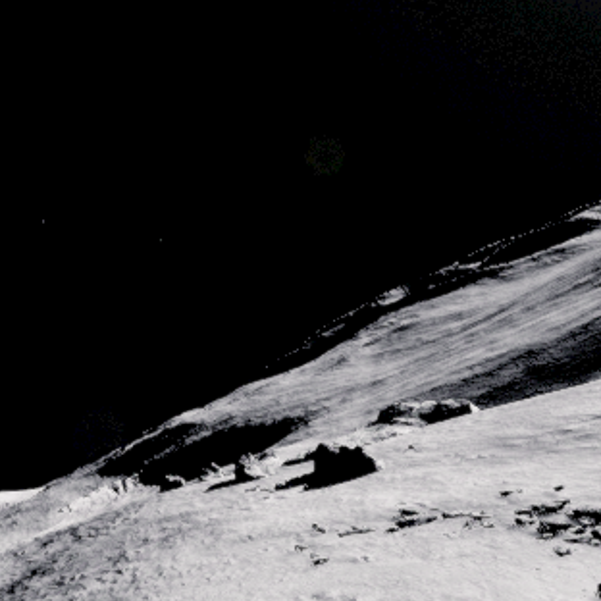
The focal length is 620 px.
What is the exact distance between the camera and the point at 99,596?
102ft

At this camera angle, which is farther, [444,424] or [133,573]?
[444,424]

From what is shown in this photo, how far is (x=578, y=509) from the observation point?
28.4 m

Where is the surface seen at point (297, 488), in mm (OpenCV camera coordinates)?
(-603, 14450, 47928)

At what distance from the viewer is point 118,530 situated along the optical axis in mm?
51215

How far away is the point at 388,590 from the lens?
22.1 meters

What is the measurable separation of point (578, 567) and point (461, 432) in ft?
117

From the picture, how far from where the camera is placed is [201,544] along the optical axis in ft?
115

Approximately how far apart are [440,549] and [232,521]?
1728 centimetres

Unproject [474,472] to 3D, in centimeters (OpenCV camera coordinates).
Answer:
(1037, 1070, 4003)

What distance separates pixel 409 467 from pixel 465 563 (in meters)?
23.1

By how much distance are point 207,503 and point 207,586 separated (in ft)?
77.4

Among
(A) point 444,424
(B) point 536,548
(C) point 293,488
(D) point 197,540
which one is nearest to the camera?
(B) point 536,548

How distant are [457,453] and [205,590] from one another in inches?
1041

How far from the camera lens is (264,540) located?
1296 inches

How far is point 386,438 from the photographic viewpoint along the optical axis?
69.8 meters

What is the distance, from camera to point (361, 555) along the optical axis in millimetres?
26800

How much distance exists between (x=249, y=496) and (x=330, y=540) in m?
19.3

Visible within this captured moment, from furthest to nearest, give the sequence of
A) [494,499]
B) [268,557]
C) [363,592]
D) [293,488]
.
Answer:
[293,488], [494,499], [268,557], [363,592]

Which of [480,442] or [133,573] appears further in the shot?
[480,442]

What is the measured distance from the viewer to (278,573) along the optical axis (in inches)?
1046

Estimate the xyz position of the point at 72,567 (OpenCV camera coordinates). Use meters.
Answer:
(-16.72, 19.38, 43.52)

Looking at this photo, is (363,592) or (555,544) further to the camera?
(555,544)
